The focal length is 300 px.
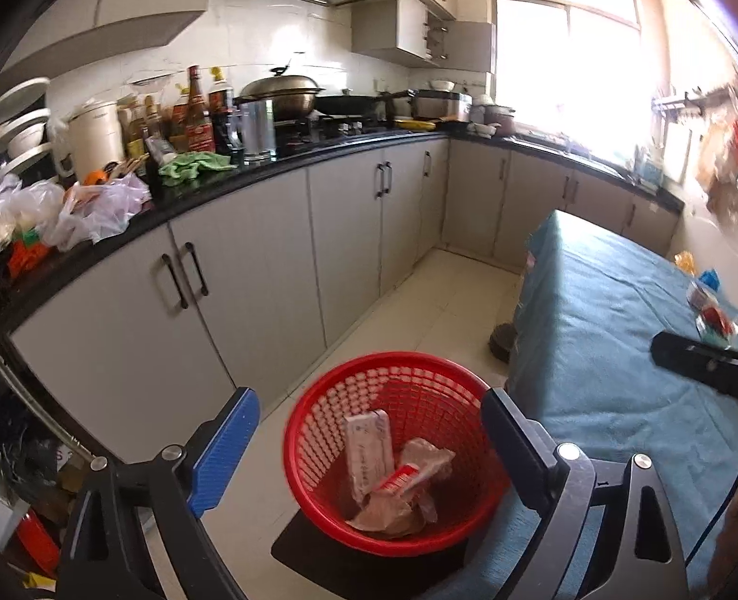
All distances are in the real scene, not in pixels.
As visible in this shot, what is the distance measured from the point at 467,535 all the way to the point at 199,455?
19.5 cm

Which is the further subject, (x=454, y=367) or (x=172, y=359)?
(x=172, y=359)

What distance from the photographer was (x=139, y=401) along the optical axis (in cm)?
47.0

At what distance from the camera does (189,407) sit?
0.607 m

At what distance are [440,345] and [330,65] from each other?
59.62 inches

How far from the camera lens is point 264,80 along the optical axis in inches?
28.23

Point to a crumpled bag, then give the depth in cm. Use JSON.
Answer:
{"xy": [416, 469], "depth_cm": 27.5}

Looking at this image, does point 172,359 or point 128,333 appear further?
point 172,359

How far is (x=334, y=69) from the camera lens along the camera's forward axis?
122.0cm

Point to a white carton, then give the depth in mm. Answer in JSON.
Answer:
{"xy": [368, 449], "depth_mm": 308}

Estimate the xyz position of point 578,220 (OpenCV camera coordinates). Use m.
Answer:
(0.474, -0.185, 0.527)

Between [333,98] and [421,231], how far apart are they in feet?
2.694

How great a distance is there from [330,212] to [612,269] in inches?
29.22

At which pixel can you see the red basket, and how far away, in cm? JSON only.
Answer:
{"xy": [325, 406], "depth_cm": 29.0}

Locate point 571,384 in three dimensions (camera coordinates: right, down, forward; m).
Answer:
(0.166, 0.068, 0.192)

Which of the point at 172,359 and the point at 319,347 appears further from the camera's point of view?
the point at 319,347

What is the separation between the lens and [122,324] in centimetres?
40.7

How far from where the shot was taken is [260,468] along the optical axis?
76.4 cm

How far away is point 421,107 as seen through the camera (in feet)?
4.654

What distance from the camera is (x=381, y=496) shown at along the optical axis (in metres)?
0.257
